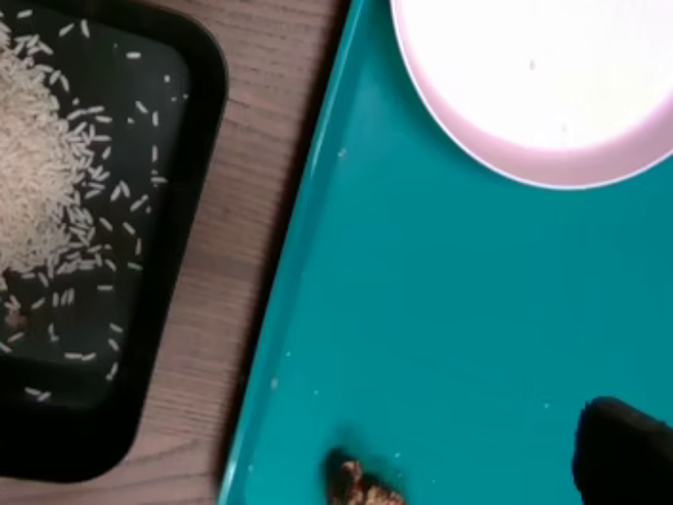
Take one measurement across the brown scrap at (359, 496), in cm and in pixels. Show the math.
True size ≈ 3.8 cm
Opposite edges: (326, 496), (403, 496)
Apparent size = 403 − 326 = 77 px
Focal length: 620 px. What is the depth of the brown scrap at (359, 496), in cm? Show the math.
Depth = focal length × true size ÷ apparent size = 620 × 3.8 ÷ 77 = 30.6 cm
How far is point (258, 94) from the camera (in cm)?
26.8
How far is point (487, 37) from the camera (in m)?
0.278
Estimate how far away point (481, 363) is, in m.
0.316
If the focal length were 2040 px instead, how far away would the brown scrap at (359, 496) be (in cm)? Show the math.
Depth = focal length × true size ÷ apparent size = 2040 × 3.8 ÷ 77 = 100.7 cm
